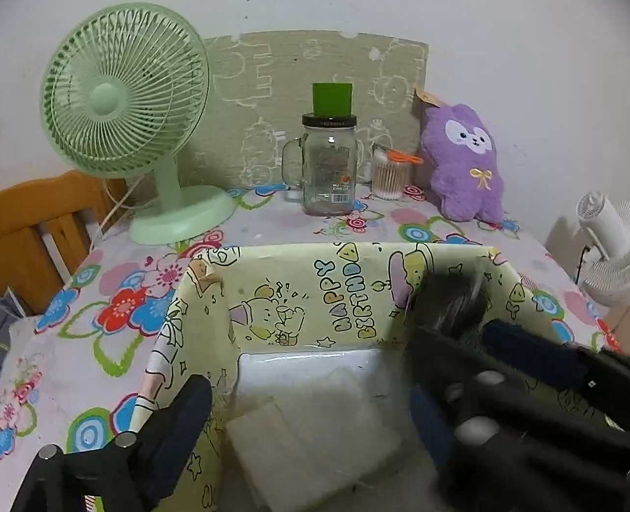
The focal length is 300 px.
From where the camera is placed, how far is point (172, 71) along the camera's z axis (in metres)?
0.24

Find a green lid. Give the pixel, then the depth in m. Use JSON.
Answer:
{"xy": [332, 100], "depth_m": 0.347}

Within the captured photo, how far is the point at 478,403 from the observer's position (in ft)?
0.20

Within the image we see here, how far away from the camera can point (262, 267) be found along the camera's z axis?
0.553 feet

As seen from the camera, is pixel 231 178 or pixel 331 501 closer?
pixel 331 501

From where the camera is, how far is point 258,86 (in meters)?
0.44

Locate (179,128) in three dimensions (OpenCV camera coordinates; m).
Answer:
(-0.147, -0.147, 0.291)

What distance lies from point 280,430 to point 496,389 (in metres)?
0.12

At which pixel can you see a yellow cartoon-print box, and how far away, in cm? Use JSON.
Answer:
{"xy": [346, 295], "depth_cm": 18.3}

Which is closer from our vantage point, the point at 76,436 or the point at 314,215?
the point at 76,436

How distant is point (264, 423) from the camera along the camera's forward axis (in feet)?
0.48

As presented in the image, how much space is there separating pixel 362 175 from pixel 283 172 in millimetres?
142

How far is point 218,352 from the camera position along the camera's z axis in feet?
0.54

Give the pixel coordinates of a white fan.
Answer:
(624, 256)

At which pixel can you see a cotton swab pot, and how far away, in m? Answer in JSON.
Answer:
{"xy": [388, 178], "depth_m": 0.464}

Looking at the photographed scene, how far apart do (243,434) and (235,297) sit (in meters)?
0.08

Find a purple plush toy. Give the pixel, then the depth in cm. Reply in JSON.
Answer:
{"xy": [465, 163], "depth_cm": 40.7}

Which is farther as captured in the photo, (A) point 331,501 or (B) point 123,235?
(B) point 123,235

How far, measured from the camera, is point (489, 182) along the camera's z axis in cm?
40.6

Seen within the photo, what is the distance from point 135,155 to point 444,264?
12.80 inches

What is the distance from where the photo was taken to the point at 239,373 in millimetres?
197

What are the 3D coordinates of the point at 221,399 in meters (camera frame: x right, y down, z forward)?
(-0.055, 0.083, 0.156)

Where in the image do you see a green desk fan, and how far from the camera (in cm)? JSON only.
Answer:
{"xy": [126, 104], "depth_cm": 23.5}
